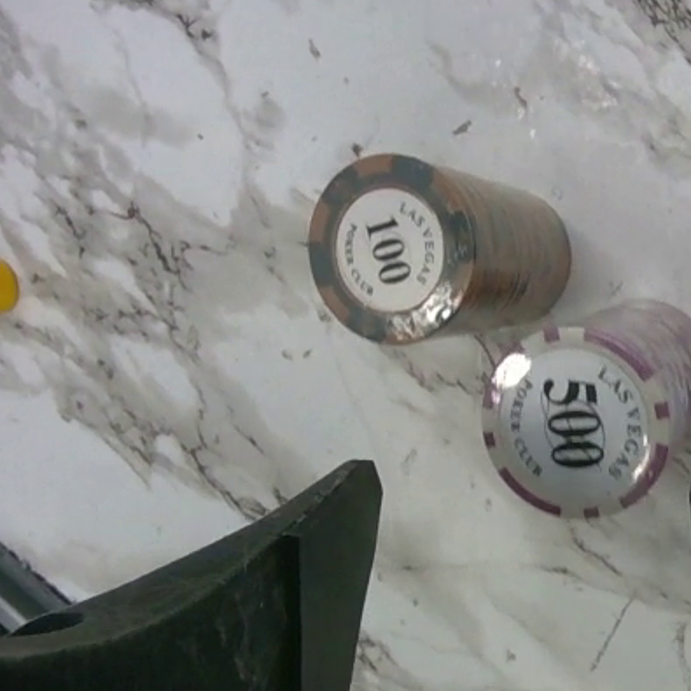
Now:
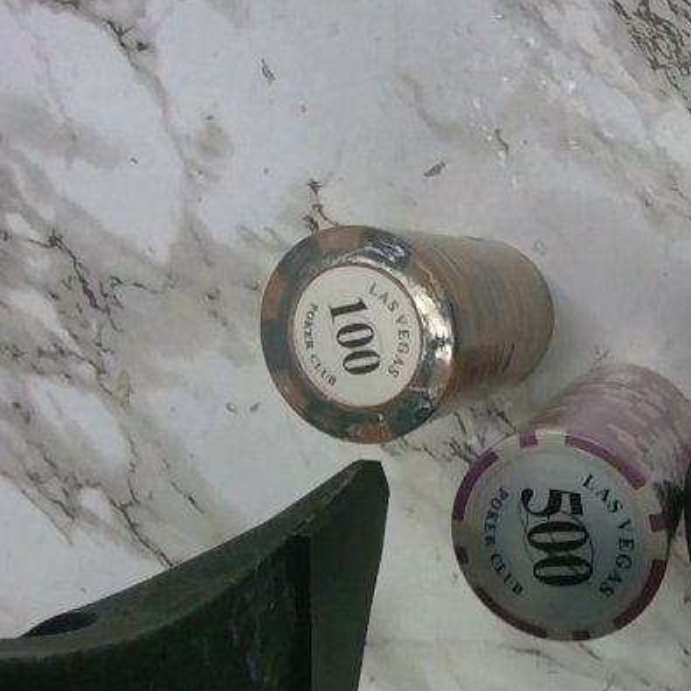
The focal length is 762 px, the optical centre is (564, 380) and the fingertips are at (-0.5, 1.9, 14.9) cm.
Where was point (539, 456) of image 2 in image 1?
[560, 351]
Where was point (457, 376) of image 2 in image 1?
[476, 287]
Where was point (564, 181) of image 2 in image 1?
[577, 131]
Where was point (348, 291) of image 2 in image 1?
[382, 210]
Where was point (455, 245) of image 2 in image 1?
[477, 180]
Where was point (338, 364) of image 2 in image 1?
[374, 276]
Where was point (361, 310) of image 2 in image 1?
[393, 227]
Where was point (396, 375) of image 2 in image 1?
[423, 282]
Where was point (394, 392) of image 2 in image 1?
[421, 298]
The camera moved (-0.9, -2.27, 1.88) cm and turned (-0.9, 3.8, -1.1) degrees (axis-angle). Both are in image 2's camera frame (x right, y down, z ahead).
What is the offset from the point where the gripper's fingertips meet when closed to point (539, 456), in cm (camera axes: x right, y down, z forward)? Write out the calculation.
Match in image 1: (560, 351)
Lens distortion: small
Without the rotation = (560, 351) rotated by (0.9, -3.8, 1.1) degrees = (510, 338)
Shift in y = 338 - 456 = -118 px
Pixels from centre = 338 - 380 = -42 px
Depth = (focal length * move down - pixels from centre * move ahead) / shift = (762 * (-2.27) - (-42) * 1.88) / (-118) = (-1729.74 - (-78.96)) / (-118) = -1650.78 / (-118) = 14.0 cm
Right of the camera = (x - centre x) * depth / focal length = (539 - 564) * 14.0 / 762 = -0.5 cm
Down from the camera = (y - centre y) * depth / focal length = (456 - 380) * 14.0 / 762 = 1.4 cm
Offset = (right, down, depth) - fingertips = (-0.5, 1.4, 14.0) - (-0.5, 1.9, 14.9) = (0.0, -0.5, -0.9) cm
Would closing now pinch that exact spot? maybe
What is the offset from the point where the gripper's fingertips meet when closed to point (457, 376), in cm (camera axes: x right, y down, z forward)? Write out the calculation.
Match in image 1: (476, 287)
Lens distortion: small
Without the rotation = (476, 287) rotated by (0.9, -3.8, 1.1) degrees = (426, 272)
Shift in y = 272 - 376 = -104 px
Pixels from centre = 272 - 380 = -108 px
Depth = (focal length * move down - pixels from centre * move ahead) / shift = (762 * (-2.27) - (-108) * 1.88) / (-104) = (-1729.74 - (-203.04)) / (-104) = -1526.7 / (-104) = 14.7 cm
Right of the camera = (x - centre x) * depth / focal length = (457 - 564) * 14.7 / 762 = -2.1 cm
Down from the camera = (y - centre y) * depth / focal length = (376 - 380) * 14.7 / 762 = -0.1 cm
Offset = (right, down, depth) - fingertips = (-2.1, -0.1, 14.7) - (-0.5, 1.9, 14.9) = (-1.6, -2.0, -0.2) cm
Would closing now pinch that exact spot? maybe
